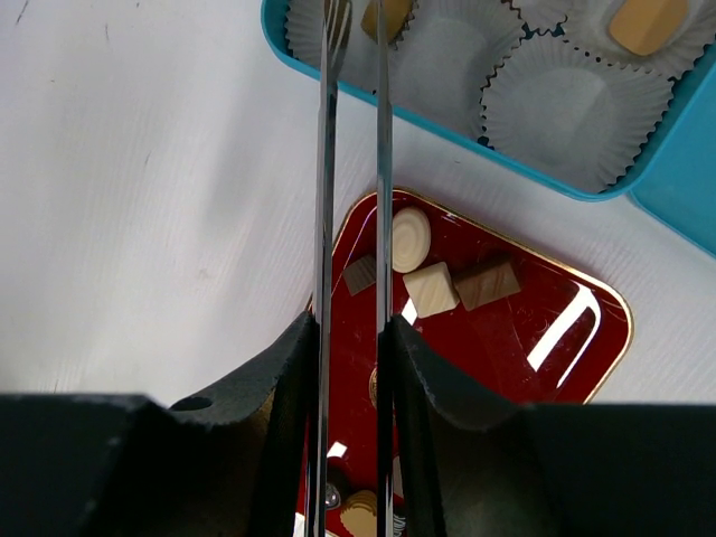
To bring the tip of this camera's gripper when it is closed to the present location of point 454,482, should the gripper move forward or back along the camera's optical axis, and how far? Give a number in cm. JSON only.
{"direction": "back", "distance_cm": 9.3}

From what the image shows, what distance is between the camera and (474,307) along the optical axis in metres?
0.247

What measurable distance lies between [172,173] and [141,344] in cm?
13.3

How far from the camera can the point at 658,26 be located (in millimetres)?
199

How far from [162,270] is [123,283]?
0.037m

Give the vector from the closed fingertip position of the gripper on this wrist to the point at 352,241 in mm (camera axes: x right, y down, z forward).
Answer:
(-1, -34, 111)

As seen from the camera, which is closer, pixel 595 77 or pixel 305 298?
pixel 595 77

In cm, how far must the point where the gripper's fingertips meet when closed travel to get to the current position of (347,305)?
13.1

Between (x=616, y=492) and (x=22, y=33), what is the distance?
39.6cm

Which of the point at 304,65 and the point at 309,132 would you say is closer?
the point at 304,65

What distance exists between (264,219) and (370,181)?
74mm

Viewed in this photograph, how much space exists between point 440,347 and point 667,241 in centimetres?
13.7

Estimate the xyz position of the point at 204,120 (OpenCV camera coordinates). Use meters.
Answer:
(-0.098, -0.093, 0.275)

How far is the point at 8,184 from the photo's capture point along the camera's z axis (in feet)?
1.059

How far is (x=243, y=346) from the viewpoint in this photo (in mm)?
309

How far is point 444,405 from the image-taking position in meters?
0.072

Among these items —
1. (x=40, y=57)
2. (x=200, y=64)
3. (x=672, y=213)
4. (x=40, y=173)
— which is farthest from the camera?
(x=40, y=173)

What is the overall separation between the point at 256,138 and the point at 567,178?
0.180m

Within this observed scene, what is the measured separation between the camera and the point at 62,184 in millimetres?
312

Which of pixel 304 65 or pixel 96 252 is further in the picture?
pixel 96 252

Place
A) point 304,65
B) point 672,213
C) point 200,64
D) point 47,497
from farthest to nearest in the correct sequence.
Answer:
point 200,64 → point 672,213 → point 304,65 → point 47,497

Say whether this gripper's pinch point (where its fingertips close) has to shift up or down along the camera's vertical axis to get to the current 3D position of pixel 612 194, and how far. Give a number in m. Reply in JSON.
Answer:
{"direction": "up", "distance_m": 0.049}

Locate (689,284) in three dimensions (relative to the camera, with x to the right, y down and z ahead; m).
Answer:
(0.178, 0.009, 0.233)

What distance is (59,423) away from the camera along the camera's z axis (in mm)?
33

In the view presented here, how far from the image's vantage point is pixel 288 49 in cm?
22.1

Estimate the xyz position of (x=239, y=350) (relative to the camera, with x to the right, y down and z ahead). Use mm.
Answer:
(-85, 59, 310)

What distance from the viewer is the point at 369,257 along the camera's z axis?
0.843ft
